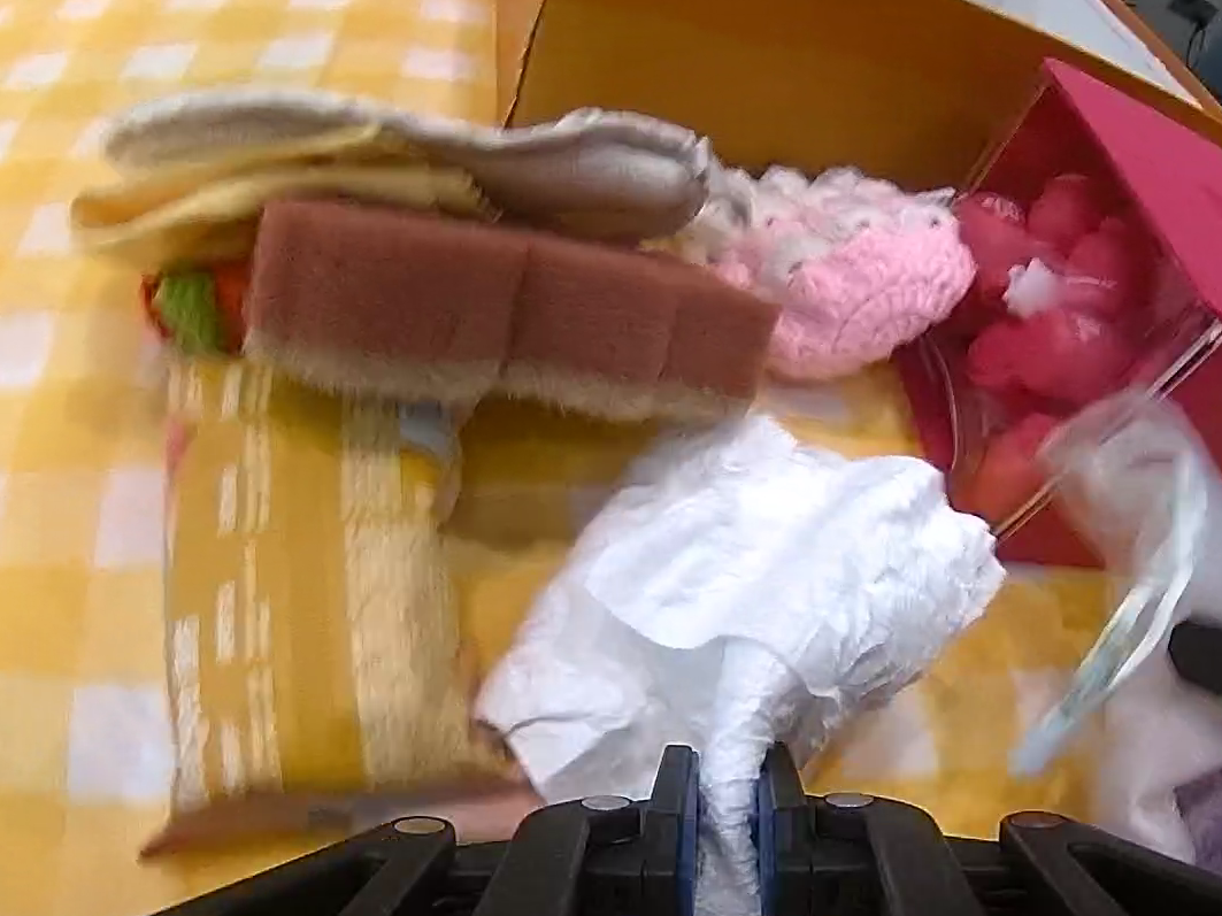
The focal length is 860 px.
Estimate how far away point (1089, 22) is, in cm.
36.4
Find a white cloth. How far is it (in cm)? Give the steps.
Location: (767, 553)
Edges: (560, 569), (831, 735)
Size in pixels = √((831 - 560)² + (735 - 569)²) = 318 px
Real size ≈ 5.6 cm
Distance from the camera = focal length · real size / size in pixels = 860 · 5.6 / 318 = 15.1 cm
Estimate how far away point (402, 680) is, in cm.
13.9
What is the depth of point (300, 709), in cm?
13.2
